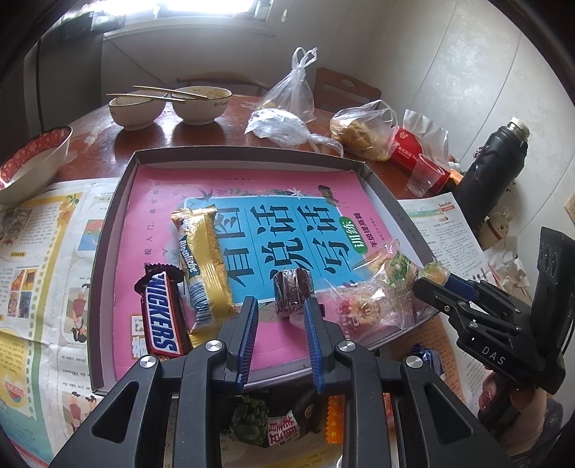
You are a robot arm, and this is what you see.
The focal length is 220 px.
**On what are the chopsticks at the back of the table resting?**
On the bowls.

**Compare the shallow grey tray @ column 108, row 223 with the spot @ column 252, row 421: which one is closer to the camera?**
spot @ column 252, row 421

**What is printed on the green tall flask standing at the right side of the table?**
The flask is black, not green; no print is discernible.

**How far from the camera would you say the gold wafer pack @ column 203, row 263 is in centimeters? Number only.**
14.0

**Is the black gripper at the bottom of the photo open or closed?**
Open.

